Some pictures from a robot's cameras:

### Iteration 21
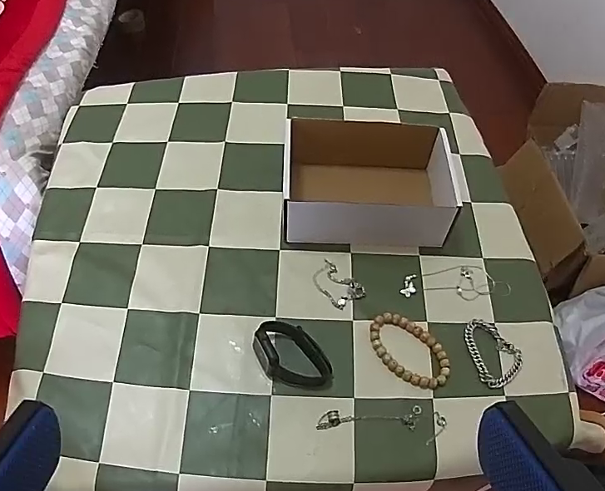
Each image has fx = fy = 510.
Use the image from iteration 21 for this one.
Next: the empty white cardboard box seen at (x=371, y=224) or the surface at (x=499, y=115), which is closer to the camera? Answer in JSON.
{"answer": "empty white cardboard box seen at (x=371, y=224)"}
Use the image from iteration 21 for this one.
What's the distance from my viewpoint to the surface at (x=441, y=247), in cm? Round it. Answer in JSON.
{"answer_cm": 54}

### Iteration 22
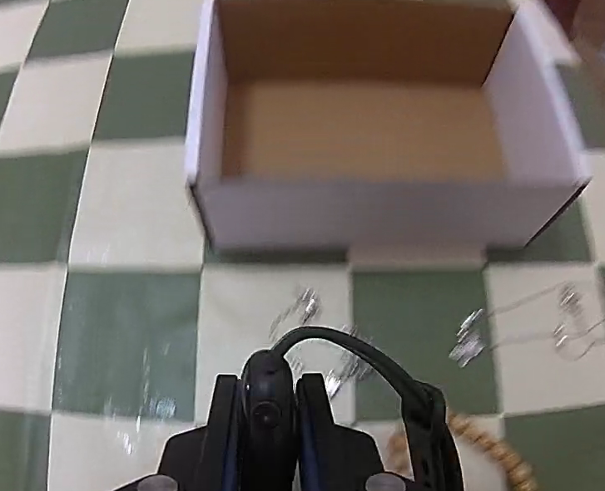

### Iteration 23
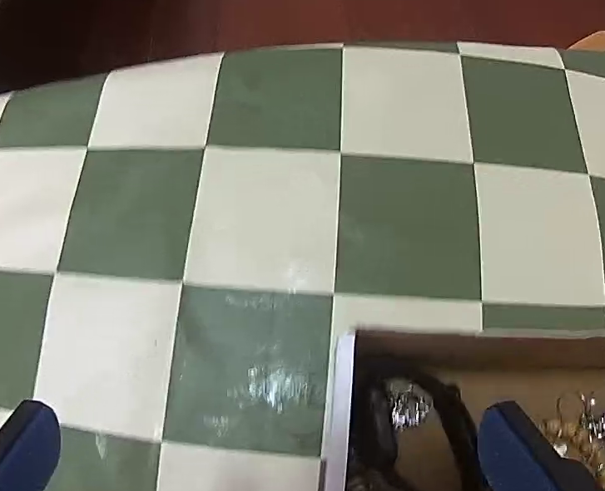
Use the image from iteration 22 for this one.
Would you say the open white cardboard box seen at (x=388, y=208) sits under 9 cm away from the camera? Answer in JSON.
{"answer": false}
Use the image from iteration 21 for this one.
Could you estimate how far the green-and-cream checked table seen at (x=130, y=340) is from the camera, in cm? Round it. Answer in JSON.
{"answer_cm": 47}

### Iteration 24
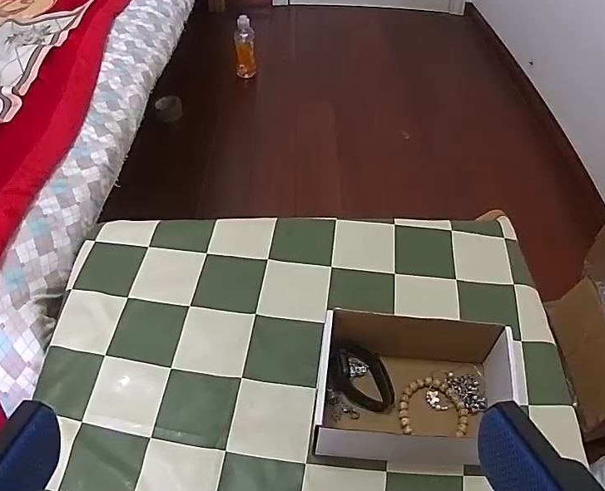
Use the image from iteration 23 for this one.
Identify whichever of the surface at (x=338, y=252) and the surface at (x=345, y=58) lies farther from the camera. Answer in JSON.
{"answer": "surface at (x=345, y=58)"}
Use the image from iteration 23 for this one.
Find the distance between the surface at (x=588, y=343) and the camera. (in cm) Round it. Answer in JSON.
{"answer_cm": 17}
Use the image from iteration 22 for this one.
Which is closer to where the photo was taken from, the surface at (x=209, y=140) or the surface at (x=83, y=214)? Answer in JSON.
{"answer": "surface at (x=209, y=140)"}
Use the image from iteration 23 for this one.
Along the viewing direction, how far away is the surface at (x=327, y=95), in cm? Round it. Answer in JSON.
{"answer_cm": 29}
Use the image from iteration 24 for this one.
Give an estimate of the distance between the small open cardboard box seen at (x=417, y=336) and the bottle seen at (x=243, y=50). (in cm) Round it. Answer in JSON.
{"answer_cm": 143}
